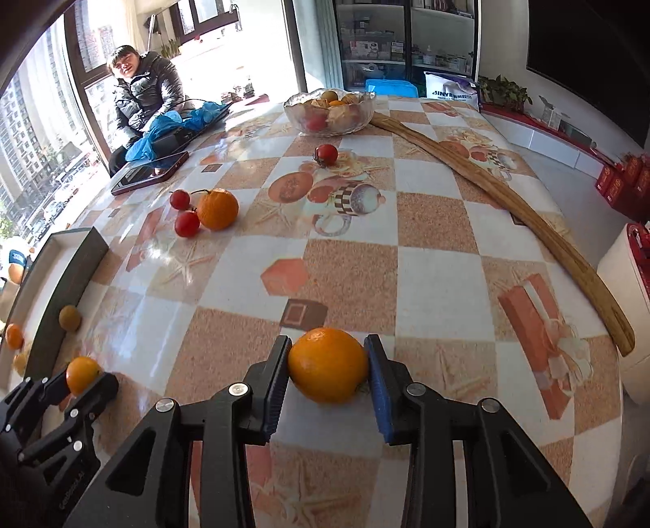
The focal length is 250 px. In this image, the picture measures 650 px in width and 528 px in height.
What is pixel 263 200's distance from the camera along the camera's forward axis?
213 millimetres

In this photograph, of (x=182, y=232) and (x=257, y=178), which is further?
(x=257, y=178)

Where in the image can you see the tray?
(61,280)

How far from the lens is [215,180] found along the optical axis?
25.1cm

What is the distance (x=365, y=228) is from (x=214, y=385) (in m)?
0.144

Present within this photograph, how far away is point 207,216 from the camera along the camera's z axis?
179 millimetres

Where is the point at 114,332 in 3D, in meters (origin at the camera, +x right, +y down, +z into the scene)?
(-0.172, 0.044, 0.144)

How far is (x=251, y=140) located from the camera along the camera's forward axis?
0.310m

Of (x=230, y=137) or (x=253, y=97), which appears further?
(x=253, y=97)

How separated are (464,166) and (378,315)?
18.6cm

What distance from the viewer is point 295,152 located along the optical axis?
0.264m

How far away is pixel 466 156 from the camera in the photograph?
0.780ft

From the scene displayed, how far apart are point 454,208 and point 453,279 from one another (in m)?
0.075

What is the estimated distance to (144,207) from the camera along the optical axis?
248 millimetres

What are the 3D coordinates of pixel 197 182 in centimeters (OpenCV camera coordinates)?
(-15.6, -11.3, 25.5)

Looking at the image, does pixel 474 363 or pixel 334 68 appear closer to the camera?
pixel 474 363

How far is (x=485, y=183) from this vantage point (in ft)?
0.619

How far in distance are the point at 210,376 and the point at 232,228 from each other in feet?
0.393
